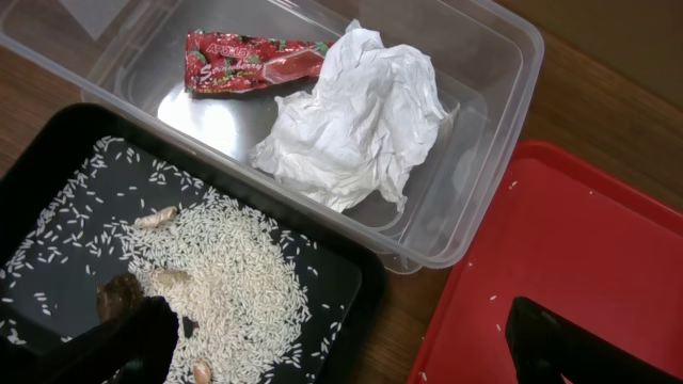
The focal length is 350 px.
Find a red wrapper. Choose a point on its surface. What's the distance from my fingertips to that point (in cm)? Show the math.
Where the fingertips would meet: pixel (338, 315), depth ≈ 9.5 cm
Red wrapper: pixel (236, 63), depth ≈ 30.1 cm
Forward = object depth − fingertip depth = 30.1 − 9.5 = 20.6 cm
Right of the fingertips ≈ -9.1 cm
Down from the fingertips ≈ -14.7 cm
Straight-line distance = √(forward² + right² + down²) = √(20.6² + (-9.1)² + (-14.7)²) = 26.9 cm
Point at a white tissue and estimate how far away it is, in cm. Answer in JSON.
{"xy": [352, 137], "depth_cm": 26.7}
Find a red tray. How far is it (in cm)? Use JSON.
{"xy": [577, 249], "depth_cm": 32.0}
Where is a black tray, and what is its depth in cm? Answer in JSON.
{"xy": [347, 284], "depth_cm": 28.7}
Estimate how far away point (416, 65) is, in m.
0.298
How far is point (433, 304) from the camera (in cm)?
29.5
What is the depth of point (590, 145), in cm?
34.9
